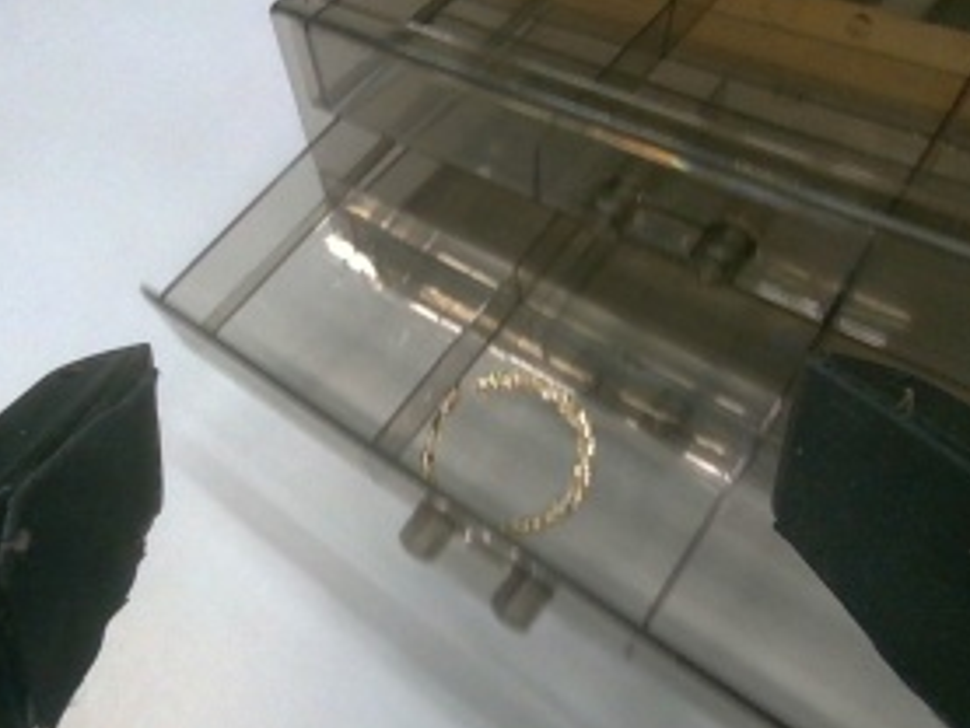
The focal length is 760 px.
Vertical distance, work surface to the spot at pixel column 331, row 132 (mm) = 67
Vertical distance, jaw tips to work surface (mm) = 116
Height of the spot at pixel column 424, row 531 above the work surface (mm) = 50
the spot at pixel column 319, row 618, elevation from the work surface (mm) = 0
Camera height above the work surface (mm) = 212
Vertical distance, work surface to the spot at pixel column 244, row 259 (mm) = 52
